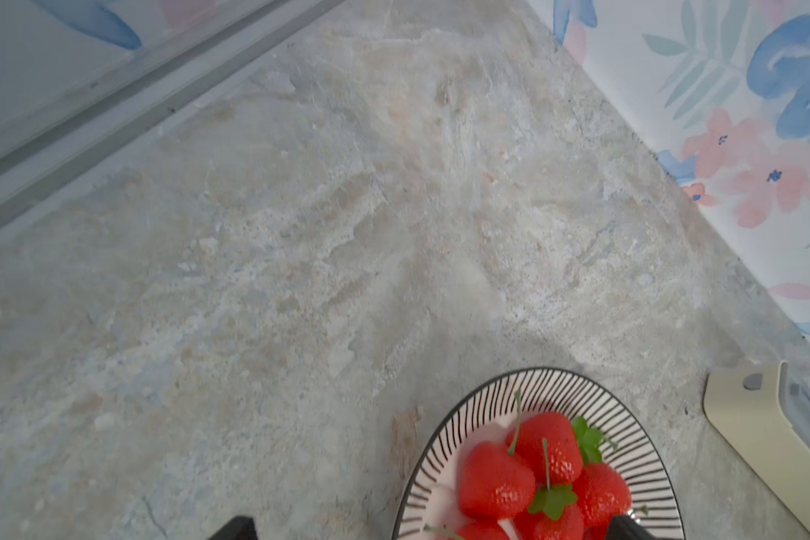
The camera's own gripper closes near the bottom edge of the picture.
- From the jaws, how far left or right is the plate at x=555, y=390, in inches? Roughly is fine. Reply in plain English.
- Probably 3 in right.
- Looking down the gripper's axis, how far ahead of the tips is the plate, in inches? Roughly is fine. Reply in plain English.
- Around 5 in forward.
